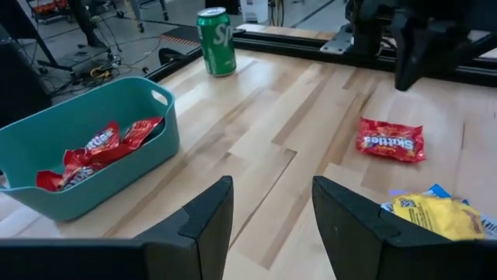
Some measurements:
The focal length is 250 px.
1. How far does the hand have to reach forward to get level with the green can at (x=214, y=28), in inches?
The approach-axis offset between the TCP and the green can at (x=214, y=28) is 16.2 in.
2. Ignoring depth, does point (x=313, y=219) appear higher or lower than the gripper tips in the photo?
Point (x=313, y=219) is lower in the photo.
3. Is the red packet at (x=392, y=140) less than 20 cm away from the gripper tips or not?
no
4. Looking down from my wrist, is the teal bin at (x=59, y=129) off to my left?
yes
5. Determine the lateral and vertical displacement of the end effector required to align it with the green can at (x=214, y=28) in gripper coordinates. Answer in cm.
The alignment correction needed for the green can at (x=214, y=28) in the end effector's frame is 7.8 cm left and 9.5 cm up.
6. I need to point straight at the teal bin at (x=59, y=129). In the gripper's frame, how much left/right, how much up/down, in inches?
In the gripper's own frame, pointing the fingers straight at the teal bin at (x=59, y=129) calls for a shift of 11.0 in left and 1.9 in down.
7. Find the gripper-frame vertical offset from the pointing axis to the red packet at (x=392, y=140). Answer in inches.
The gripper's vertical error to the red packet at (x=392, y=140), expressed in its own frame, is 2.1 in down.
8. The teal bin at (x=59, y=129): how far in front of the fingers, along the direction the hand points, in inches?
Moving straight along its axis, the tool tip reaches the level of the teal bin at (x=59, y=129) after 9.4 in.
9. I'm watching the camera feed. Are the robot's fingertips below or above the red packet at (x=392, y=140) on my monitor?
In the 2D image, the robot's fingertips are below the red packet at (x=392, y=140).
